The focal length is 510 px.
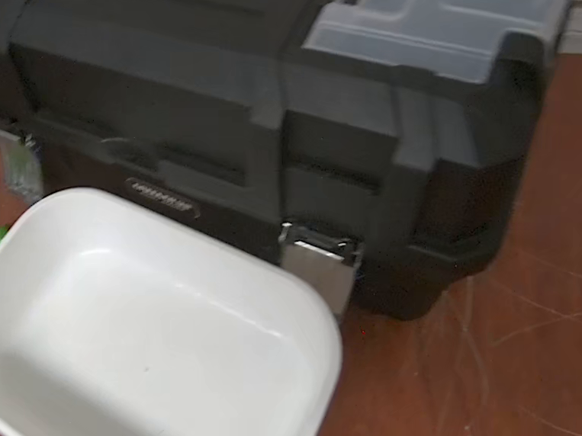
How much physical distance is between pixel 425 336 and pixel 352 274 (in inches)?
3.44

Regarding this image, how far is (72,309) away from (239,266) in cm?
14.4

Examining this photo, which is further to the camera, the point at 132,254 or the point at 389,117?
the point at 132,254

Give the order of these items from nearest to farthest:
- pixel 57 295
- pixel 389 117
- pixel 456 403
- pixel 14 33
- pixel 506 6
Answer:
pixel 389 117, pixel 506 6, pixel 14 33, pixel 456 403, pixel 57 295

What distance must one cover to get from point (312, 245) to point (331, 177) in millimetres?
53

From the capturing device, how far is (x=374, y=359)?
0.363m

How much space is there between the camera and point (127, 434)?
1.068 ft

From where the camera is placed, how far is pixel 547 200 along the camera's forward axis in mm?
430

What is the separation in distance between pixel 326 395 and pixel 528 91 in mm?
164

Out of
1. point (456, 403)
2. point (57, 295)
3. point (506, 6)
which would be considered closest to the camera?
point (506, 6)

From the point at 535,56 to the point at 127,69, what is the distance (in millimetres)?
192

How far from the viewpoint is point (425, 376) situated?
35.8 cm

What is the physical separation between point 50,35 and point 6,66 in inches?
1.82

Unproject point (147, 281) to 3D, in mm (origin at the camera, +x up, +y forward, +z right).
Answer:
(-46, 379, -112)

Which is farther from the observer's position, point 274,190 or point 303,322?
point 303,322

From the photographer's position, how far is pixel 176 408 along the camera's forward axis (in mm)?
335

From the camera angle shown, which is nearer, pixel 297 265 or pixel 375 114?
pixel 375 114

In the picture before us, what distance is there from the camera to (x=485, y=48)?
0.832 ft

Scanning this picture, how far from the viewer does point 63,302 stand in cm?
37.2

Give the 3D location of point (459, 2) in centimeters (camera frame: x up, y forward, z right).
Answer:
(9.1, 26.9, 7.3)

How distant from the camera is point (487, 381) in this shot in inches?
14.11

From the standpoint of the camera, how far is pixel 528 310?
384 millimetres

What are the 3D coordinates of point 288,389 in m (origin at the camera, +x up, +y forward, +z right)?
(-0.107, 0.343, -0.004)
